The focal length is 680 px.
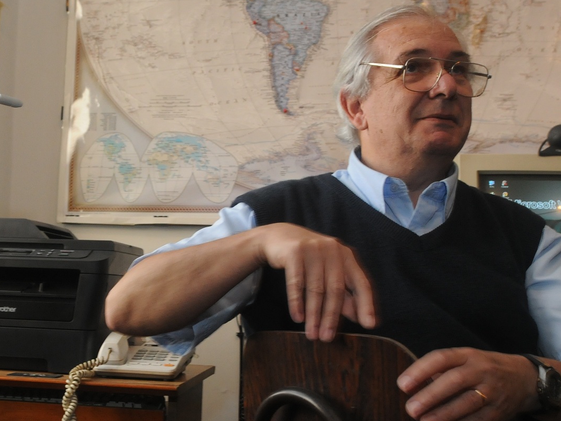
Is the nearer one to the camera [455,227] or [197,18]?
[455,227]

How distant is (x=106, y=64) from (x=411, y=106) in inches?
56.7

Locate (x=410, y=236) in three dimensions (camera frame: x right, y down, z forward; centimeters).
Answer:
(22, 4, 121)

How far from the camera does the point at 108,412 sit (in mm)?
1446

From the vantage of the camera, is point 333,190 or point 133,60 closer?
point 333,190

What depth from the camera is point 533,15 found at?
7.79 feet

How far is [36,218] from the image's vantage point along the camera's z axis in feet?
7.73

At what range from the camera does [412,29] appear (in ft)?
4.46

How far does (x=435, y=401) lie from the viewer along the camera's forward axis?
768 mm

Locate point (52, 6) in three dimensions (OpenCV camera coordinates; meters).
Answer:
(-0.85, -0.76, 2.45)

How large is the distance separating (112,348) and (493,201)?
863 mm

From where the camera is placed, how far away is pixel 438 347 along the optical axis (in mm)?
1120

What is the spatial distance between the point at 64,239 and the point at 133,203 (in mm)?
697

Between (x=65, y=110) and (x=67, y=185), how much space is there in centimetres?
28

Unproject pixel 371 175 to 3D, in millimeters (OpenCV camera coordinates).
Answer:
(160, -64, 1271)

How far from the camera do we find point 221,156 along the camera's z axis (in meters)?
2.35

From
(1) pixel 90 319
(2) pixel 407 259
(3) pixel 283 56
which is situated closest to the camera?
(2) pixel 407 259

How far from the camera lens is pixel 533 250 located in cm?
134

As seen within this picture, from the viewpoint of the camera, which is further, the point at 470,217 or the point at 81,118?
the point at 81,118

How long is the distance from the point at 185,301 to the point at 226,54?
1565mm

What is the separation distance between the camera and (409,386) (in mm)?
737

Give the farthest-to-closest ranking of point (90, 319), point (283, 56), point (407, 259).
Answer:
point (283, 56), point (90, 319), point (407, 259)

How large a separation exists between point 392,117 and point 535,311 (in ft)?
1.42
